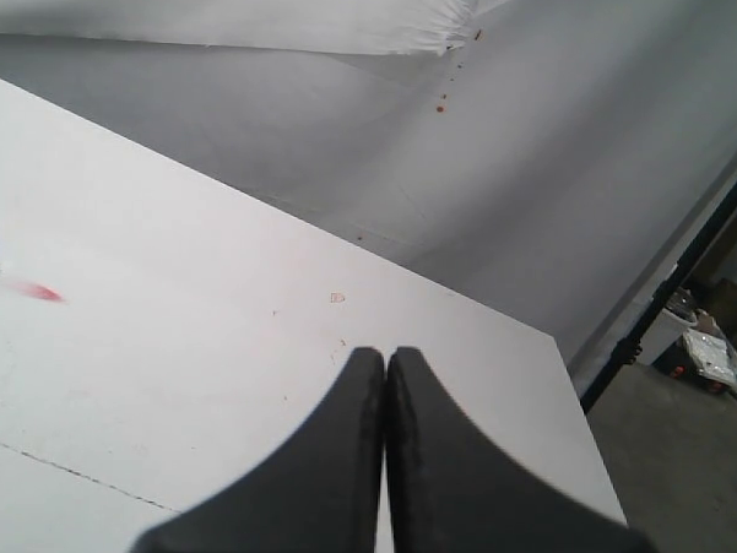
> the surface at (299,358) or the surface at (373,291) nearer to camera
surface at (299,358)
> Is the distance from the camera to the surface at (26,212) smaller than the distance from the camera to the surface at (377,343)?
yes
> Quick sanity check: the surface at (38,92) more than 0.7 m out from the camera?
yes
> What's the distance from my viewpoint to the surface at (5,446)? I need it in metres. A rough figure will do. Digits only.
0.31
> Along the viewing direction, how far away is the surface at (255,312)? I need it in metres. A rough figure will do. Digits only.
0.50
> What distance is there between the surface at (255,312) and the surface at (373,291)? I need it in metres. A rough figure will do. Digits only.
0.16
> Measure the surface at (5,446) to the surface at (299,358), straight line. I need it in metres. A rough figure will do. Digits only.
0.21
